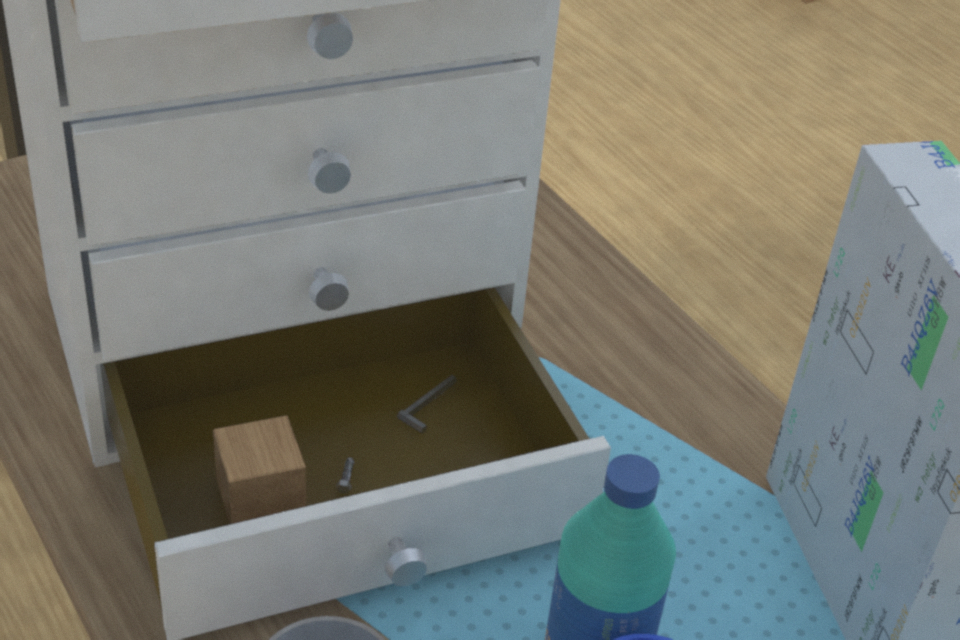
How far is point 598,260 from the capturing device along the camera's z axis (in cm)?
128.0

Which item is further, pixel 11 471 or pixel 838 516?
pixel 11 471

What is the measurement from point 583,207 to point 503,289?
133.3 centimetres

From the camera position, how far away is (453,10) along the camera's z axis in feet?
2.943

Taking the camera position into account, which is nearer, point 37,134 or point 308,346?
point 37,134

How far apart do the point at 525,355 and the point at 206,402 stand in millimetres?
247

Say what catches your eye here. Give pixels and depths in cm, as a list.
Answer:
- bolt (346,476): 102.4 cm
- block (259,469): 96.2 cm

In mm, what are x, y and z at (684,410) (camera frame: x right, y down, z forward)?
(163, 72, 1136)

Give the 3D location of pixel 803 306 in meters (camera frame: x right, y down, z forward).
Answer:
(0.514, -0.021, 2.258)

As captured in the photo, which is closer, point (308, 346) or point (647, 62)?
point (308, 346)

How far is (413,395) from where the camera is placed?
110.5 centimetres

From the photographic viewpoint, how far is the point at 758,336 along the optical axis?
2193 millimetres

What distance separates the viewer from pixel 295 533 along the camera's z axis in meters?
0.893

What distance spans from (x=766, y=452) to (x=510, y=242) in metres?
0.265

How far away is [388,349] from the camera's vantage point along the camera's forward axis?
1.128 metres

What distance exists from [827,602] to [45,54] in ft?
2.065

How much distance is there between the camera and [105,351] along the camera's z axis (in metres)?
0.963

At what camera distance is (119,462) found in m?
1.048
